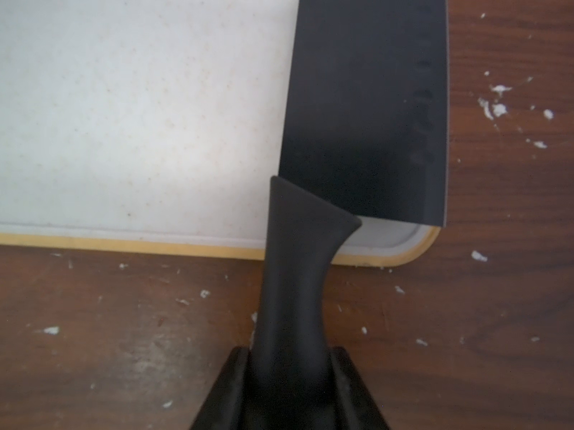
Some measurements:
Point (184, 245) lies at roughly 10.5 centimeters from the camera.
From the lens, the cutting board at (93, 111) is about 11.0 centimeters away.
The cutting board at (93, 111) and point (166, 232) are 6.5 centimeters apart.
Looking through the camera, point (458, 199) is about 11.8 centimeters away.
